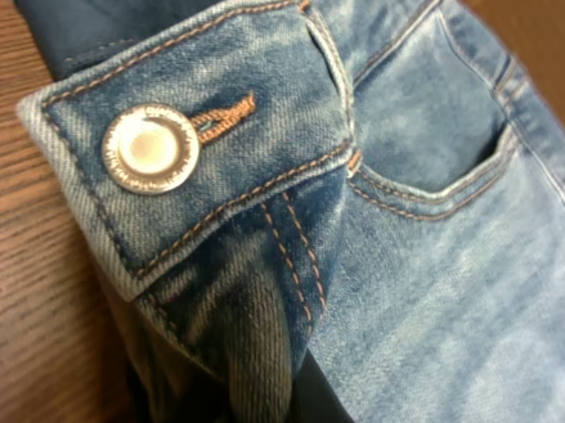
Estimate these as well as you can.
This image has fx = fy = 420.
i need the depth for pixel (25, 82)
Report lengths in cm. Use a full sentence. From the viewpoint of this photo, pixel (25, 82) is 16.2 cm away.
From where this photo was taken, how far away is pixel (1, 138) (cm)? Use a full sentence. The estimated depth of pixel (1, 138) from the camera is 15.3 cm.
Estimate how far pixel (128, 414) lies from pixel (1, 138) in the physical scene. Report lengths in cm. Use a full sentence. Between pixel (1, 138) and pixel (128, 414), the distance is 11.4 cm.
Judging from the image, how far is pixel (12, 82) from pixel (19, 16) (cm)? Use a full sentence. Pixel (19, 16) lies at a distance from pixel (12, 82) of about 3.1 cm.
What is the distance between the camera and pixel (1, 261) (cm)? Use a full sentence. From the viewpoint of this photo, pixel (1, 261) is 14.2 cm away.
How far does pixel (12, 82) lie from the point of view of this shot (cm)? Use a full sentence. In camera coordinates, pixel (12, 82) has a depth of 16.0 cm.
